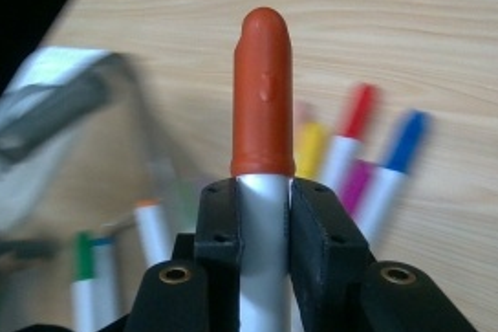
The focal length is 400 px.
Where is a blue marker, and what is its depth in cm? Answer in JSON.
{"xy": [390, 173], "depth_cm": 24.9}
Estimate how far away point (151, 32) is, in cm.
45.2
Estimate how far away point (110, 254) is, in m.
0.342
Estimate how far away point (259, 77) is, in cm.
10.9
